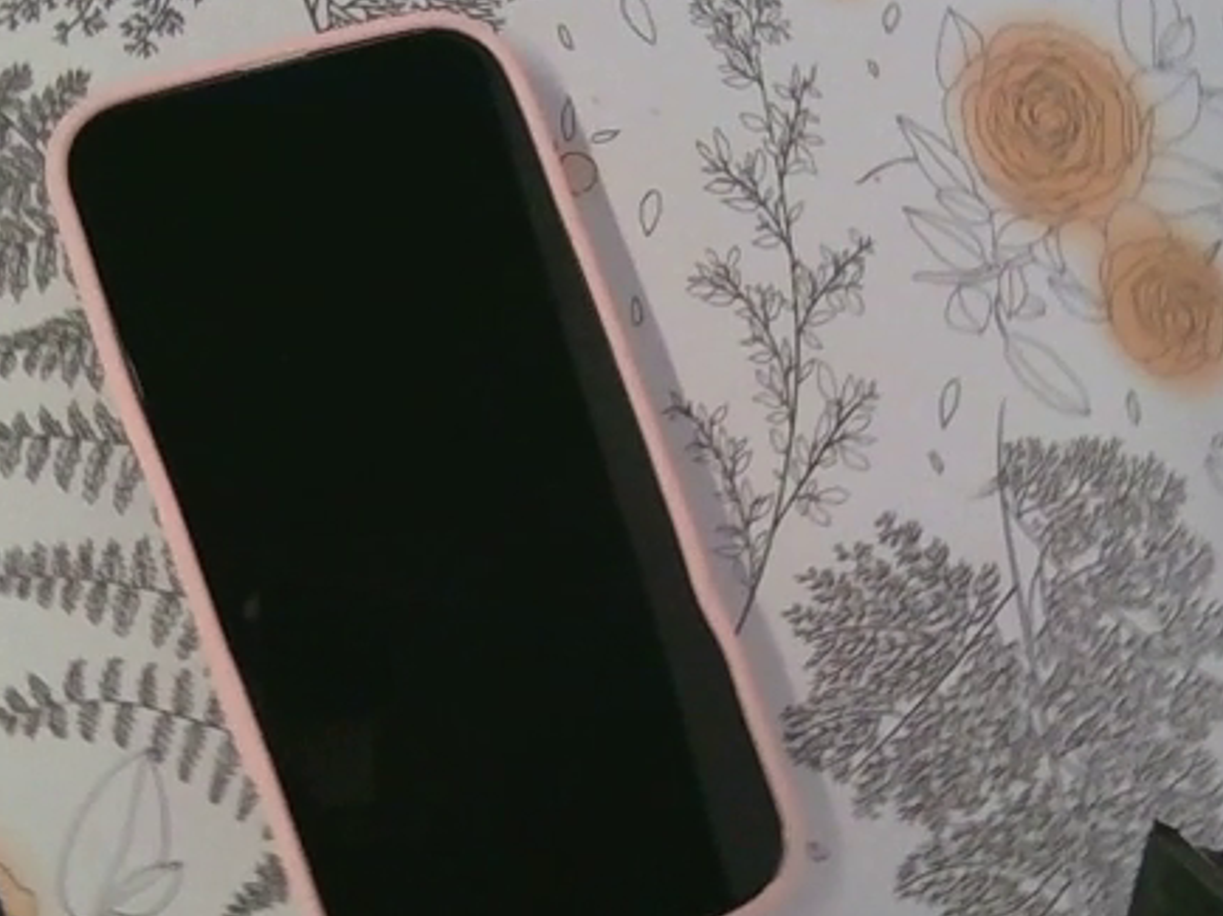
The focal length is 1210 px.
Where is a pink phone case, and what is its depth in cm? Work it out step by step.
Location: (359, 35)
Endpoints: (192, 605), (663, 432)
Size in the image = sqrt((663 - 192)**2 + (605 - 432)**2) = 502 px
Physical size ~ 7.5 cm
Depth = focal length * physical size / size in the image = 1210 * 7.5 / 502 = 18.1 cm
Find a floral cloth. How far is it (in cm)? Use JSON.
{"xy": [1148, 170], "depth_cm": 23.0}
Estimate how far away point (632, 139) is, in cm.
20.8
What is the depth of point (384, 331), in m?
0.184
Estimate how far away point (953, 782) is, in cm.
20.7
